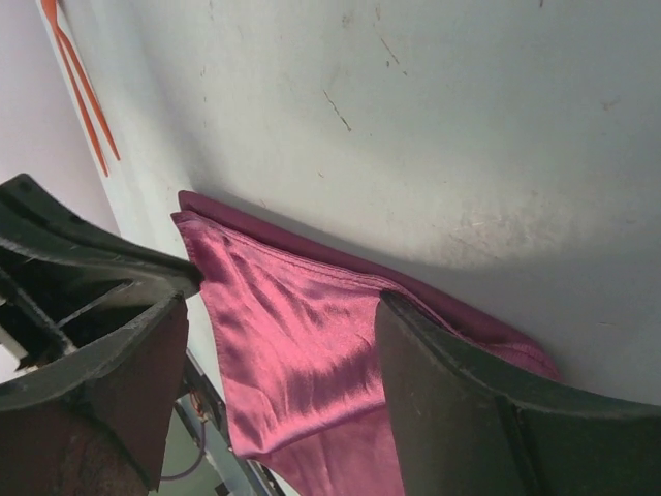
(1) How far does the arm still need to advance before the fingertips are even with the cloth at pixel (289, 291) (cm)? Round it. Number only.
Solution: 3
